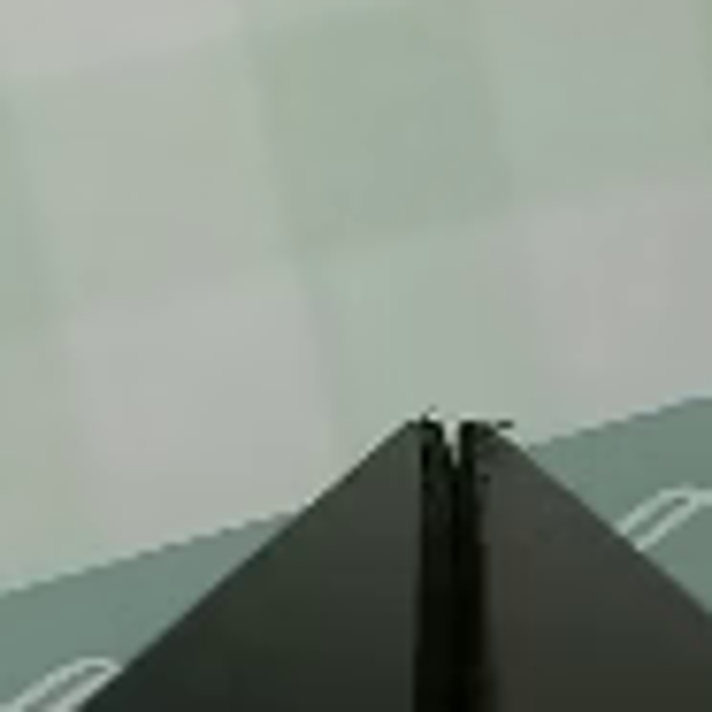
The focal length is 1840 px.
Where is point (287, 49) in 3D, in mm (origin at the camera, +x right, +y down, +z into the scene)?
(-11, -50, 297)

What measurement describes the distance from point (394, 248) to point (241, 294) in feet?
0.086

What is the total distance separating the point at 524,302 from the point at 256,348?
0.150ft

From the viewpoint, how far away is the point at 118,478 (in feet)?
0.979

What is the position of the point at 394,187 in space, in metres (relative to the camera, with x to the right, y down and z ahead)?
(0.006, -0.028, 0.302)

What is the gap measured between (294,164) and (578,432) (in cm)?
6.6

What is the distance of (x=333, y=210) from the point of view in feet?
0.986

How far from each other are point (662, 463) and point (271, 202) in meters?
0.081

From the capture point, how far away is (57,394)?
295mm

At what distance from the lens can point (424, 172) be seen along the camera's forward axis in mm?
303

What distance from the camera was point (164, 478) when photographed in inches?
11.80

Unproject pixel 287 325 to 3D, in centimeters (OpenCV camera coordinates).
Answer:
(-1.1, -0.5, 30.1)

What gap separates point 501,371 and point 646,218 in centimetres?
3.6

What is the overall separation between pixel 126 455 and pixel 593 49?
0.102 m

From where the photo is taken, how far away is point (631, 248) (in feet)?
1.021

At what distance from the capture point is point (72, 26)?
0.290 m

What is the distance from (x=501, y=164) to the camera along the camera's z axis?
305mm

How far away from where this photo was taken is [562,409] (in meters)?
0.311
